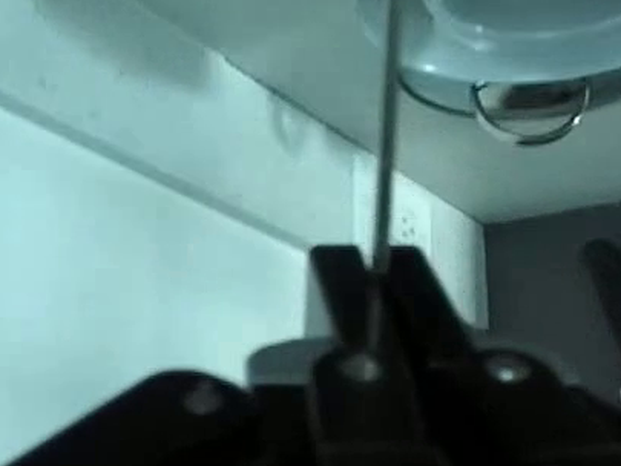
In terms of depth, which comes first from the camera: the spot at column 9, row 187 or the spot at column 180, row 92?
The spot at column 9, row 187
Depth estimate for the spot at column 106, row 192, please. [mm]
~661 millimetres
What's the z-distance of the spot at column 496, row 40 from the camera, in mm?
~593 millimetres
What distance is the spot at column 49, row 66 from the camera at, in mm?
~607 millimetres
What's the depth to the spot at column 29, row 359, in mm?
~590 millimetres
